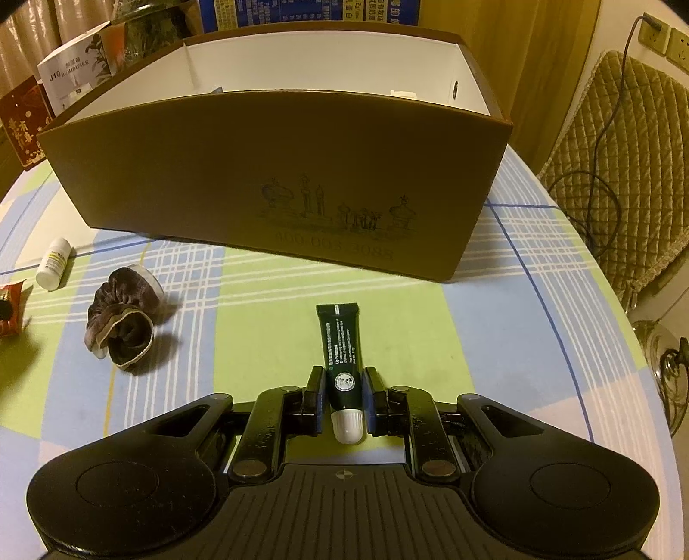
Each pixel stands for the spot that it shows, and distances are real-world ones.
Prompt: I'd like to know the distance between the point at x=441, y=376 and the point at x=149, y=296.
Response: 7.1 in.

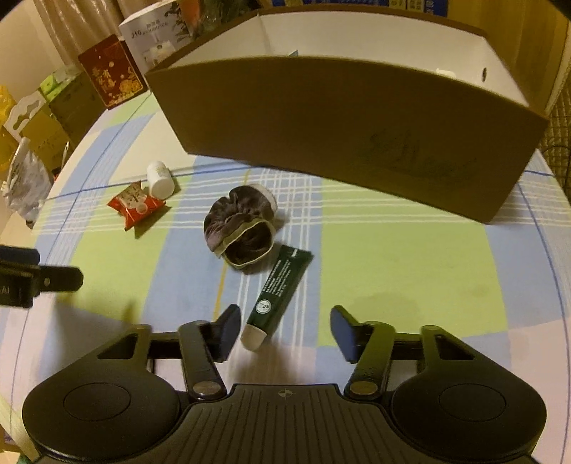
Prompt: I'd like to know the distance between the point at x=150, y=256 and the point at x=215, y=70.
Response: 6.8 in.

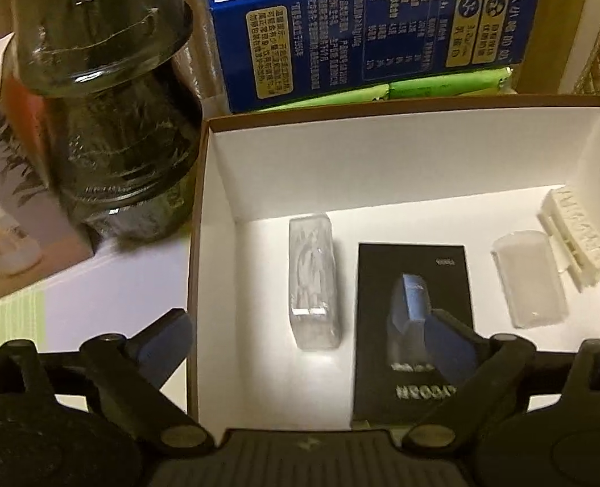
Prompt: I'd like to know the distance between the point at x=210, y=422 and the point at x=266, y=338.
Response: 4.9 in.

